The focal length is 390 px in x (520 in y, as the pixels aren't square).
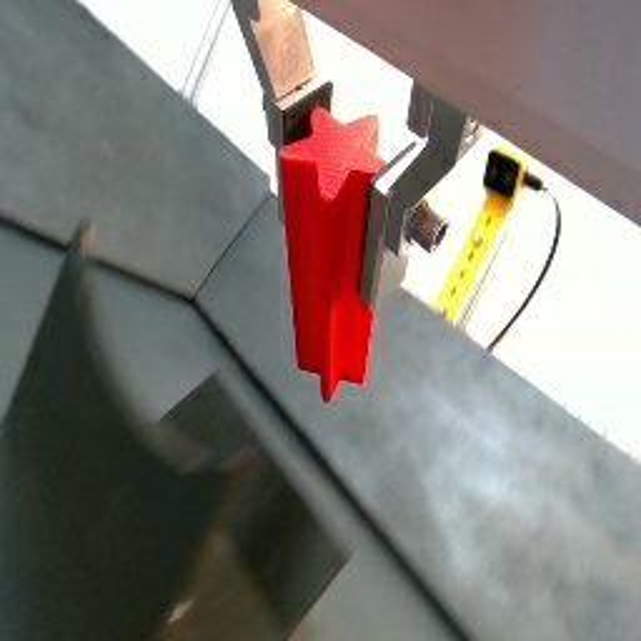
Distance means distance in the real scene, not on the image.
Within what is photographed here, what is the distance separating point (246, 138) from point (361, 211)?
0.771m

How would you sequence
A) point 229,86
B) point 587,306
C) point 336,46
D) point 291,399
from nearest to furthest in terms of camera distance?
point 291,399
point 587,306
point 336,46
point 229,86

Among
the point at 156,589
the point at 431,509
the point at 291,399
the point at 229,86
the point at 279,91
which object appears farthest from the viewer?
the point at 229,86

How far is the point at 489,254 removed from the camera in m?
0.492

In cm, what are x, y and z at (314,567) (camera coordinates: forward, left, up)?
(17.7, -0.1, -8.3)

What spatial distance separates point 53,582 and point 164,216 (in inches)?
14.38

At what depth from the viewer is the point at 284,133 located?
127mm

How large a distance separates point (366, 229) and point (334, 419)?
254mm

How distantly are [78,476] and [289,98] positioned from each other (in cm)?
11.7

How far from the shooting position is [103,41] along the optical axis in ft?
1.366

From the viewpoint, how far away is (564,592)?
26.7 cm

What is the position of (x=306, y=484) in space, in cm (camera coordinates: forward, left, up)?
(30.2, 0.5, -9.3)

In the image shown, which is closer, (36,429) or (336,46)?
(36,429)

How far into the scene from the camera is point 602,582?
0.270 metres

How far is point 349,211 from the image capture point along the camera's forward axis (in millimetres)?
119

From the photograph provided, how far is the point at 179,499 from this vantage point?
0.331ft

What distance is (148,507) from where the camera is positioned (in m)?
0.107

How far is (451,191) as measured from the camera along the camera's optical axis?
1.816 feet

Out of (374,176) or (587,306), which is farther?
(587,306)

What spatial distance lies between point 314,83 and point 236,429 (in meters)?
0.147

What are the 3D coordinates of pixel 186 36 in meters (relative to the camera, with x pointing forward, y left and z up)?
(0.956, 0.311, 0.530)

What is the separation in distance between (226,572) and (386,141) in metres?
0.572

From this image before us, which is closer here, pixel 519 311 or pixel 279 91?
pixel 279 91
